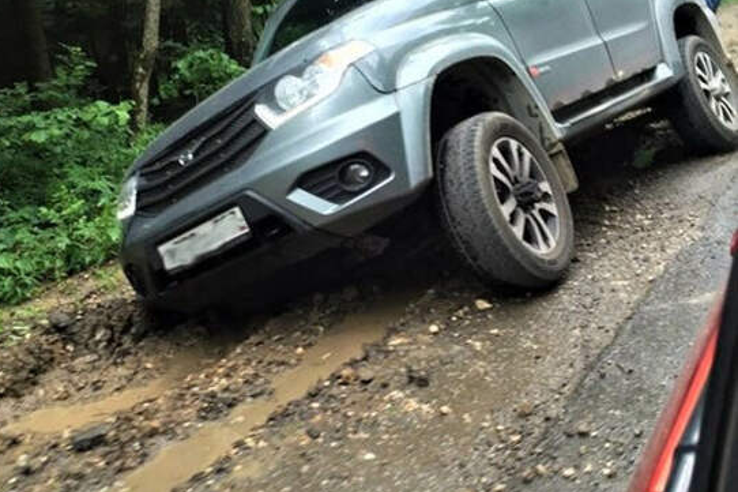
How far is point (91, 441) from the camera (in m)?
3.317
